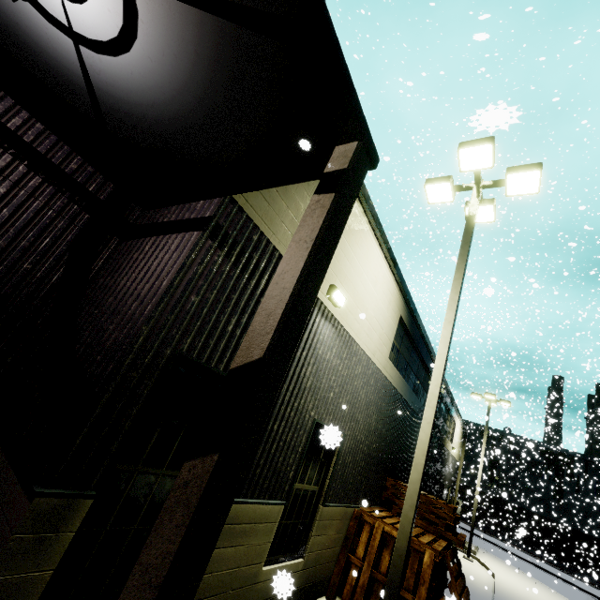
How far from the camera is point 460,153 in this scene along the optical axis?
6.81 m

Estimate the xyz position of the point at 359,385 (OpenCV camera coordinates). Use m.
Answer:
(1.48, 2.14, 7.47)

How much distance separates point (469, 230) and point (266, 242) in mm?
5033

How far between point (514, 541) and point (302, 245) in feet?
201

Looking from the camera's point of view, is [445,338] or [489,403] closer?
[445,338]

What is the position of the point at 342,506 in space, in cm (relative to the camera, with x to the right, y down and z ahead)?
(102, 495, 719)

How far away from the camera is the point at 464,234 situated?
683 centimetres

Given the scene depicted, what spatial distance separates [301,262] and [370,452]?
8211mm

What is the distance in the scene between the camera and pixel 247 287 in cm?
418

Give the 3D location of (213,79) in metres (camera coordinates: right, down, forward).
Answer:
(-0.68, -1.74, 2.36)

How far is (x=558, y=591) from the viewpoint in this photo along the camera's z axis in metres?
21.2

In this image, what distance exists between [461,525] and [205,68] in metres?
47.6

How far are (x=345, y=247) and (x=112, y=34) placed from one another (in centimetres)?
472

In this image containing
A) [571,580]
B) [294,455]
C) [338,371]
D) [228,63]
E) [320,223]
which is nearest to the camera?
[320,223]

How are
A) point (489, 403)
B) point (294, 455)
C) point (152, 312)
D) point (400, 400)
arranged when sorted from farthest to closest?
1. point (489, 403)
2. point (400, 400)
3. point (294, 455)
4. point (152, 312)

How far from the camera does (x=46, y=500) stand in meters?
2.56

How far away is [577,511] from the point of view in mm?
45094

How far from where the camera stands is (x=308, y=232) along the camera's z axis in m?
2.07

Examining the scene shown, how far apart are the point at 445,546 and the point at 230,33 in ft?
35.7

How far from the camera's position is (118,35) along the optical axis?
2332mm

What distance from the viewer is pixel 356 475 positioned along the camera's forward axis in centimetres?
783

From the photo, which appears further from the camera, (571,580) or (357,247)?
(571,580)
